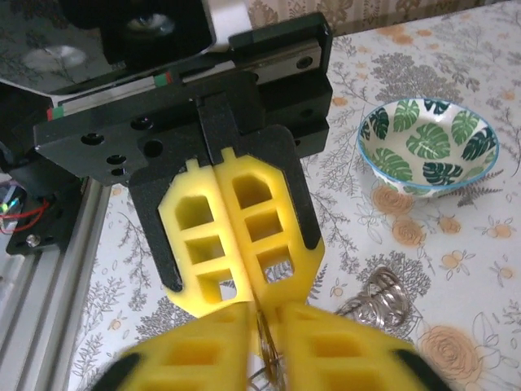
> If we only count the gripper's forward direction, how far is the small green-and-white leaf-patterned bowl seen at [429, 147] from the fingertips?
approx. 0.264 metres
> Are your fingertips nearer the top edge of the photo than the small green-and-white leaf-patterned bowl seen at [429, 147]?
no
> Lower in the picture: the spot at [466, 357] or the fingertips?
the spot at [466, 357]
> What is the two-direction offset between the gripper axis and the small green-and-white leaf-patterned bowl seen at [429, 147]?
0.183 metres to the right, 0.026 metres down
